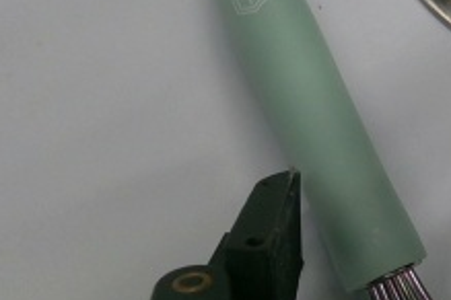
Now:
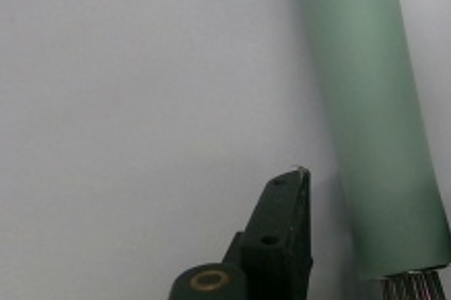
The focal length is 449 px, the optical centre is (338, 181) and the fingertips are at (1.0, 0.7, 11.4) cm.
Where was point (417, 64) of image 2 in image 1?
[360, 101]
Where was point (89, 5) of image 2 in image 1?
[79, 61]
